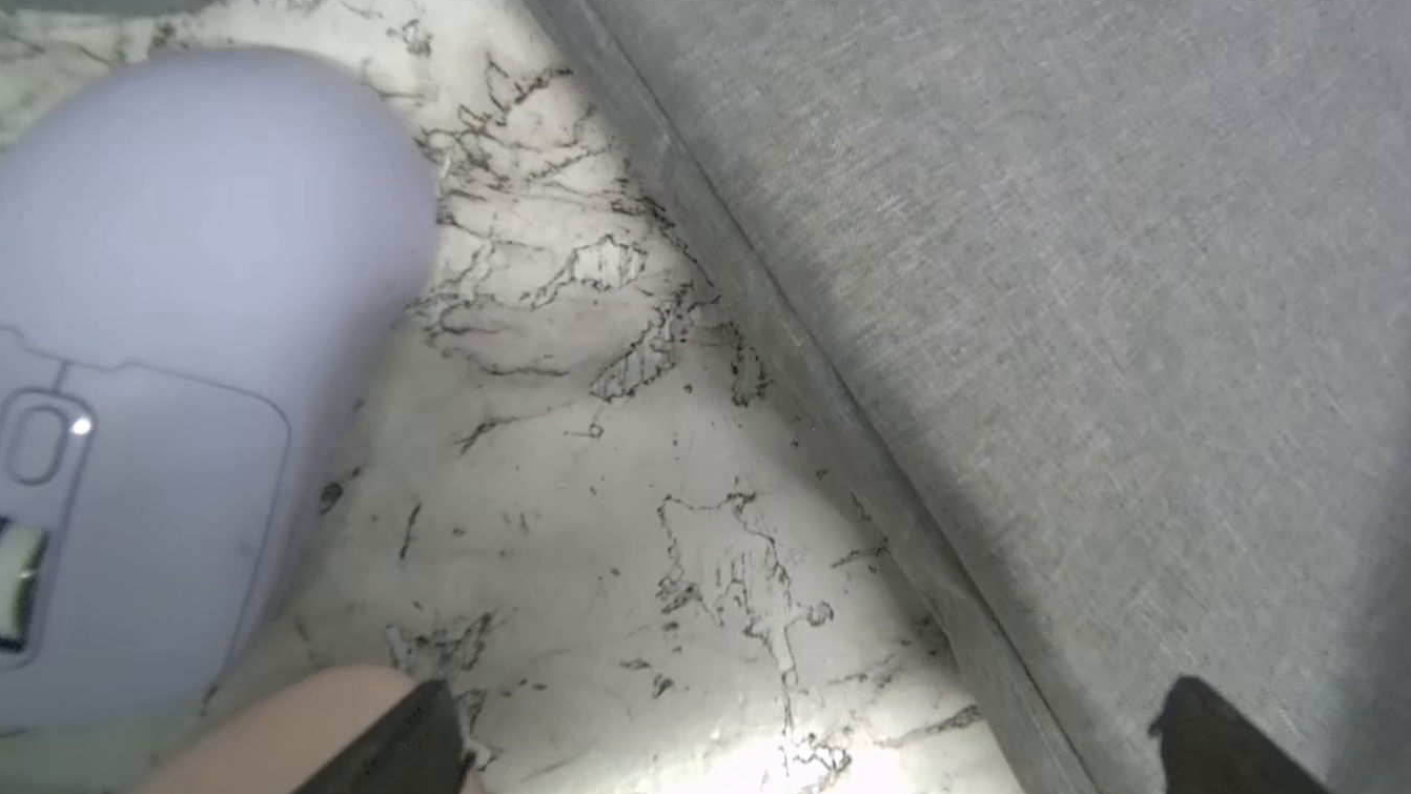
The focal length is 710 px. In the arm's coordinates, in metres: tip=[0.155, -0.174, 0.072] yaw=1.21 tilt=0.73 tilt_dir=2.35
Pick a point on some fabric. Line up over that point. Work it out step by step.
Fabric: pixel (1133, 56)
Going straight down, the gripper lands at: (684, 609)
Error right in the image ≈ 0.091 m
Error up in the image ≈ 0.113 m
Image right, in the arm's axes = (cos(yaw), sin(yaw)) = (cos(1.21), sin(1.21)) = (0.353, 0.936)
Image up, in the arm's axes = (-sin(yaw), cos(yaw)) = (-0.936, 0.353)
Move = error right · image right + error up · image up = 0.091 · (0.353, 0.936) + 0.113 · (-0.936, 0.353) = (-0.074, 0.125) m
Target = tip + move = (0.155, -0.174) + (-0.074, 0.125) = (0.081, -0.049) m
Length of the move = √((-0.074)² + 0.125²) = 0.145 m
Lined up to begin with (within 0.02 m)? 0.145 ≥ 0.02, so no
